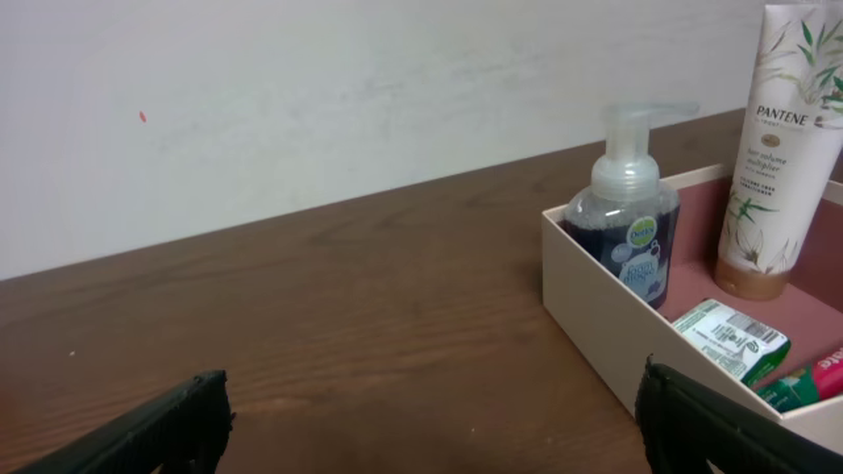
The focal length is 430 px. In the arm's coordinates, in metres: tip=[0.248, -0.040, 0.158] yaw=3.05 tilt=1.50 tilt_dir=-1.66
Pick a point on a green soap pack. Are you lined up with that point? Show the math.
Green soap pack: pixel (744, 346)
Where the gripper would land if lowered straight down: below the image
Error right in the image ≈ 0.183 m
Error up in the image ≈ 0.128 m
Image right, in the arm's axes = (cos(yaw), sin(yaw)) = (cos(3.05), sin(3.05)) = (-0.996, 0.091)
Image up, in the arm's axes = (-sin(yaw), cos(yaw)) = (-0.091, -0.996)
Move = error right × image right + error up × image up = 0.183 × (-0.996, 0.091) + 0.128 × (-0.091, -0.996) = (-0.194, -0.111) m
New position = tip + move = (0.248, -0.040) + (-0.194, -0.111) = (0.054, -0.151) m
Length of the move = √((-0.194)² + (-0.111)²) = 0.224 m
Lined up (within 0.02 m)? 0.224 ≥ 0.02, so no
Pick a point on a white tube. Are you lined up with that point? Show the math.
White tube: pixel (792, 138)
Where the gripper would land if lowered straight down: below the image
Error right in the image ≈ 0.231 m
Error up in the image ≈ 0.198 m
Image right, in the arm's axes = (cos(yaw), sin(yaw)) = (cos(3.05), sin(3.05)) = (-0.996, 0.091)
Image up, in the arm's axes = (-sin(yaw), cos(yaw)) = (-0.091, -0.996)
Move = error right × image right + error up × image up = 0.231 × (-0.996, 0.091) + 0.198 × (-0.091, -0.996) = (-0.248, -0.176) m
New position = tip + move = (0.248, -0.040) + (-0.248, -0.176) = (0.000, -0.216) m
Length of the move = √((-0.248)² + (-0.176)²) = 0.304 m
Lined up (within 0.02 m)? 0.304 ≥ 0.02, so no
